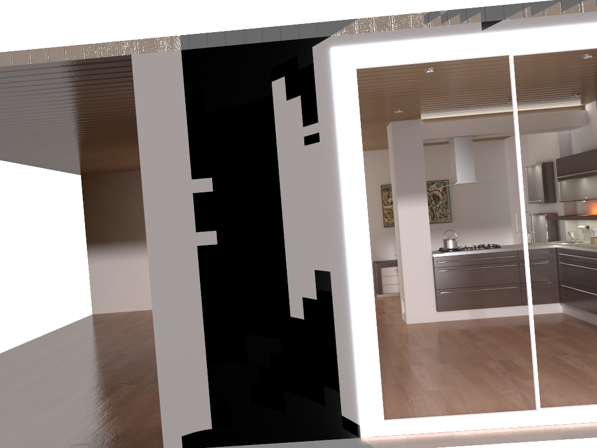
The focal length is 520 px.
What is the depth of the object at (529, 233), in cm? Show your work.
Edges: (527, 222), (530, 243)
Actual span ≈ 29.5 cm
Apparent span = √((530 − 527)² + (243 − 222)²) = 21 px
Depth = focal length × actual span / apparent span = 520 × 29.5 / 21 = 730.5 cm
